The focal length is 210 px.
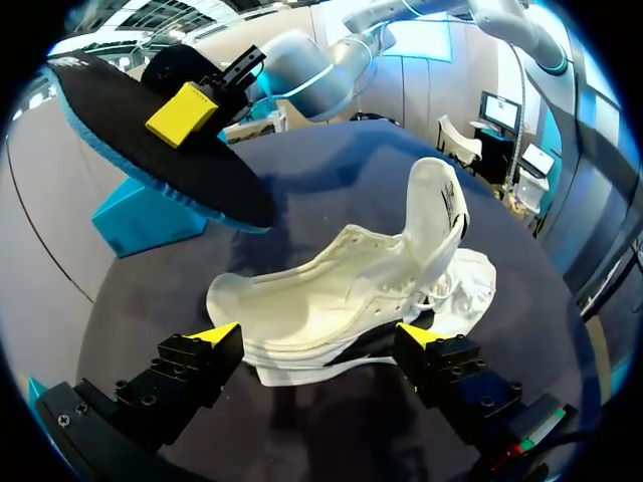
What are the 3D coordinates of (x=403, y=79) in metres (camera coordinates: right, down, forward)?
(0.824, -1.637, 1.491)

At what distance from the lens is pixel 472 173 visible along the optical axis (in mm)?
1706

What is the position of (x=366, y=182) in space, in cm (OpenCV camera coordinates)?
(9.9, -13.6, 43.0)

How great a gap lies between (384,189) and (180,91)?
15.36 inches

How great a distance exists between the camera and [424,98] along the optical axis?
63.01 inches

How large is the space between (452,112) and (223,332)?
8.654 feet

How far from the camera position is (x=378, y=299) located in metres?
0.118

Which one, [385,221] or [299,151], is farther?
[299,151]

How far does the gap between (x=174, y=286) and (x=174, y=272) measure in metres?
0.034

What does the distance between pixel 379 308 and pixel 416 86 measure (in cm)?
235.3

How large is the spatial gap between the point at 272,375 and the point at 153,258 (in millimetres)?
367

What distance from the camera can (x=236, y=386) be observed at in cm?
18.0

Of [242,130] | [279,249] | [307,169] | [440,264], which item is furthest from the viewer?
[242,130]

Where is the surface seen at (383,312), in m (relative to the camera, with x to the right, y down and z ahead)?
(0.039, 0.041, 0.121)

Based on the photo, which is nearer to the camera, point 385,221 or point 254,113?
point 385,221

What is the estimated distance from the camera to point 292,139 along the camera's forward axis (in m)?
0.723

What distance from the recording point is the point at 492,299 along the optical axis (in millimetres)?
204

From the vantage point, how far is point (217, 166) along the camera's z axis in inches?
3.55

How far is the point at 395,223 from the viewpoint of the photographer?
328 mm

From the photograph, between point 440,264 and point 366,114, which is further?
point 366,114

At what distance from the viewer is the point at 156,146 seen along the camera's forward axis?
2.39 inches

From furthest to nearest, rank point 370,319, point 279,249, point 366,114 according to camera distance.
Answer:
point 366,114
point 279,249
point 370,319

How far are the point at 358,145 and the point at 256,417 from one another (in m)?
0.681
